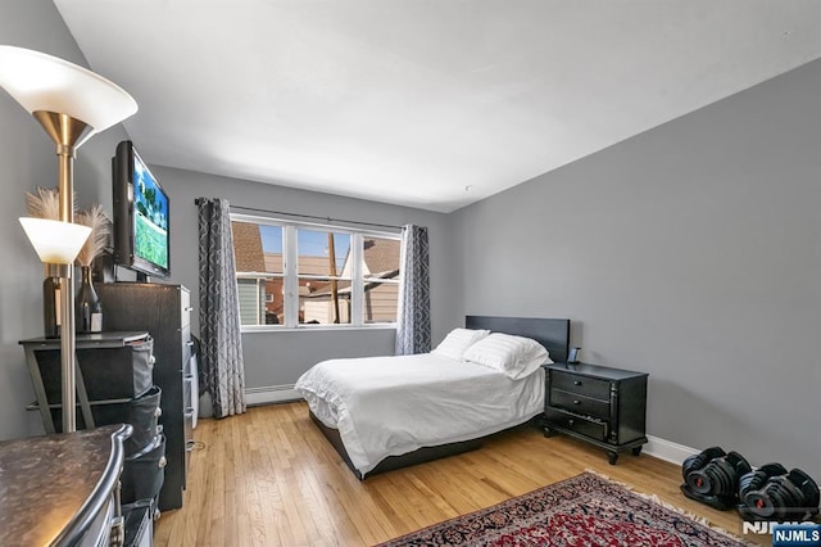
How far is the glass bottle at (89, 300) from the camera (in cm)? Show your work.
Opposite edges: (87, 266), (89, 333)
True span: about 31.4 cm
Span in the image = sqrt((89 - 87)^2 + (333 - 266)^2) = 67 px
Focal length: about 340 px
Distance from the camera = focal length * true span / span in the image = 340 * 31.4 / 67 = 159.3 cm
